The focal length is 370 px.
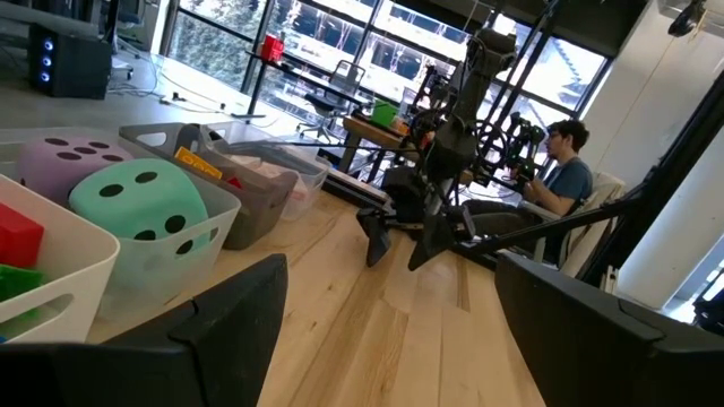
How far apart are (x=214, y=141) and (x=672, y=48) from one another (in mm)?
4608

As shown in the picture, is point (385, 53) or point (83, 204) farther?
point (385, 53)

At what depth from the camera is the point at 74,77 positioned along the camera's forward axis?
9.589 ft

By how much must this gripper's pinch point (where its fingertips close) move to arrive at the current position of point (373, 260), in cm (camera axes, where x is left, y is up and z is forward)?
(-0.4, -5.9, 42.1)

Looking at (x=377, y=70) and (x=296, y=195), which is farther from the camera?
(x=377, y=70)

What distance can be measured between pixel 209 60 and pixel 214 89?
1.357 feet

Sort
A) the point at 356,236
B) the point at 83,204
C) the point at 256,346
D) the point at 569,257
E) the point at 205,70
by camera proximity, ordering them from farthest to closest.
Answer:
the point at 205,70 → the point at 569,257 → the point at 356,236 → the point at 83,204 → the point at 256,346

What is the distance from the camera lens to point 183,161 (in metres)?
0.473

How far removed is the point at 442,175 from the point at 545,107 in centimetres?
431.8

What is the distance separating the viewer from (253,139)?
74.2cm

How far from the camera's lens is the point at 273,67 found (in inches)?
181.53

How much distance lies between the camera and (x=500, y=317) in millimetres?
547

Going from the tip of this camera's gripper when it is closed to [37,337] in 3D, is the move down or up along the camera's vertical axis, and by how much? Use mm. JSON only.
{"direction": "down", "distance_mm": 55}

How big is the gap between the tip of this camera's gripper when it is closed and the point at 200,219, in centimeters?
25.9

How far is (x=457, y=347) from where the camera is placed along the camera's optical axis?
0.434m

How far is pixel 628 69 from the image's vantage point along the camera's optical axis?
3.701 metres

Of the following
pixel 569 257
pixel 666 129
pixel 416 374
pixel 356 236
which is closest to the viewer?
pixel 416 374

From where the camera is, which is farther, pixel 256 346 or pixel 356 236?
pixel 356 236

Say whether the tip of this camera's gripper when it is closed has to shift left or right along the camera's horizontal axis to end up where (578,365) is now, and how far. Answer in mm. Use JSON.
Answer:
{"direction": "right", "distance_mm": 33}

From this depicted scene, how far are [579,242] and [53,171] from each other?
2.341 meters

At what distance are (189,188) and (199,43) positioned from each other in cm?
541.5

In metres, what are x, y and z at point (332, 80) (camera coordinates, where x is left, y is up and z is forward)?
(0.409, 1.592, 4.622)

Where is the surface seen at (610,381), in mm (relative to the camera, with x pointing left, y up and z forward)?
(-44, -31, 65)

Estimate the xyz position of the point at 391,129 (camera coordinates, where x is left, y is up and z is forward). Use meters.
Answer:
(-0.163, 0.459, 2.174)

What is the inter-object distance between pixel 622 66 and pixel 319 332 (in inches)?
180.74

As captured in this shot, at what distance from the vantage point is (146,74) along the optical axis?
4.418 meters

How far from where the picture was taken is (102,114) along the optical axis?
290.8 cm
